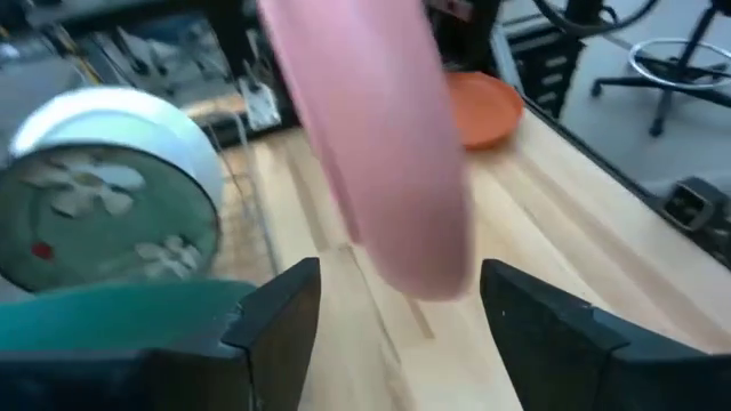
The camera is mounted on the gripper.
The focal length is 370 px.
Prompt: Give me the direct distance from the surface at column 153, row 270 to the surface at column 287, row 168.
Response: 0.238 meters.

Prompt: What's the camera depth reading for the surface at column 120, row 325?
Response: 0.198 meters.

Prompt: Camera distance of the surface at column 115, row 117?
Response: 0.401 meters.

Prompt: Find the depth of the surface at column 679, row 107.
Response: 1.832 meters.

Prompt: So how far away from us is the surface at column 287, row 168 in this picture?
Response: 0.580 meters.

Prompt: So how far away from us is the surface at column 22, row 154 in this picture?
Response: 0.324 meters.

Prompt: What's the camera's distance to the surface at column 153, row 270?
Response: 0.425 meters.

